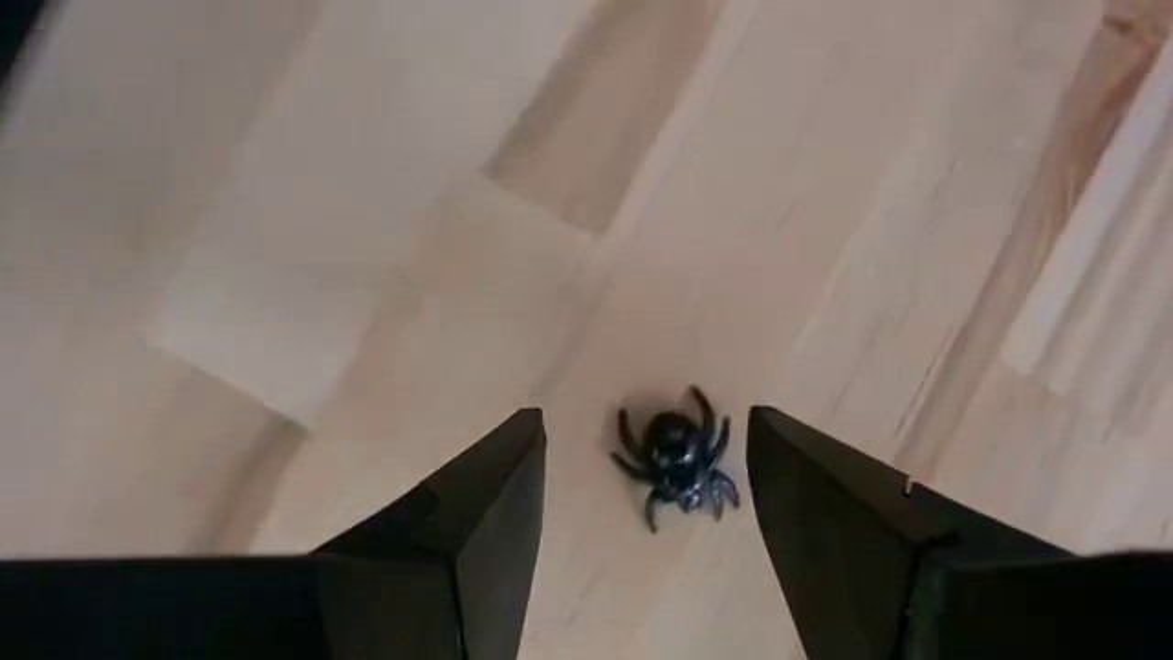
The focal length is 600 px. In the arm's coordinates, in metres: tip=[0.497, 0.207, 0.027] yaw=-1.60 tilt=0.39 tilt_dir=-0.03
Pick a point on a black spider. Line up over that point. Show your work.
Black spider: at (673, 451)
Where the gripper would land: (643, 413)
Offset right in the image ≈ 0.007 m
Offset up in the image ≈ -0.008 m
Image right, in the arm's axes = (cos(yaw), sin(yaw)) = (cos(-1.60), sin(-1.60)) = (-0.029, -1.000)
Image up, in the arm's axes = (-sin(yaw), cos(yaw)) = (1.000, -0.029)
Move = offset right × image right + offset up × image up = 0.007 × (-0.029, -1.000) + (-0.008) × (1.000, -0.029) = (-0.008, -0.007) m
Target = tip + move = (0.497, 0.207) + (-0.008, -0.007) = (0.489, 0.200) m
Distance to move = √((-0.008)² + (-0.007)²) = 0.011 m
Lined up to begin with (within 0.02 m)? 0.011 < 0.02, so yes
